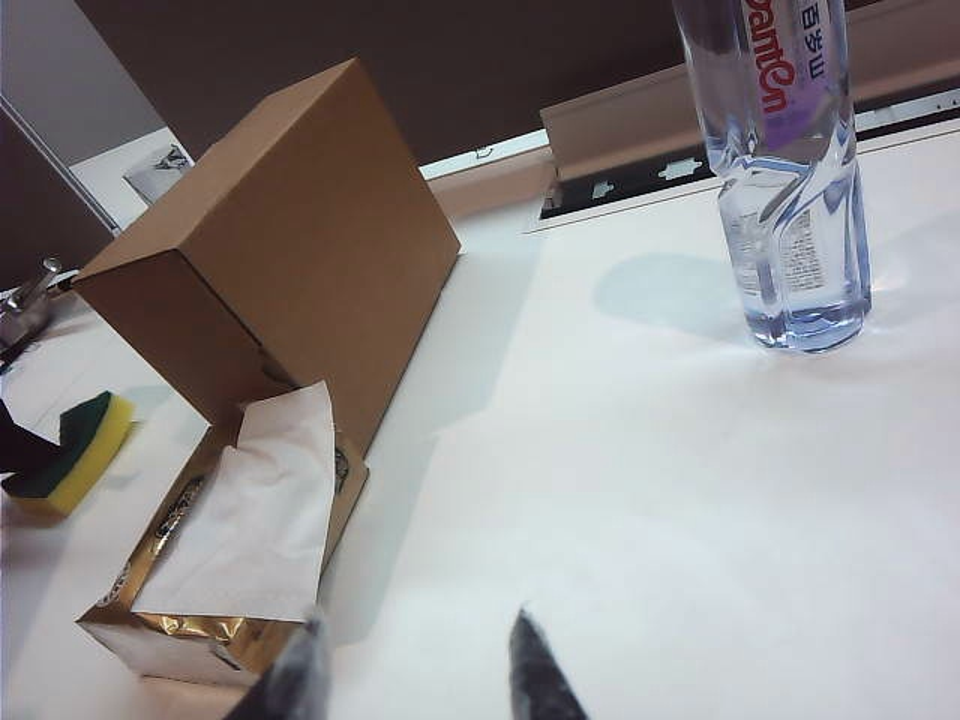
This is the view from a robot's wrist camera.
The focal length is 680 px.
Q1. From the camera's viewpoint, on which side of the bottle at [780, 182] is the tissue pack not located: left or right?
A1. right

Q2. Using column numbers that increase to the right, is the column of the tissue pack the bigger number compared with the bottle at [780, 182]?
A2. no

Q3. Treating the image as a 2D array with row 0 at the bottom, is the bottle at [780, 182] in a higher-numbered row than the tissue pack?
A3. yes

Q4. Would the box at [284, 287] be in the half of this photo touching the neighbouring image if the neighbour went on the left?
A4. yes

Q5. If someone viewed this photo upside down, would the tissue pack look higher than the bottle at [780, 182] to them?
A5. yes

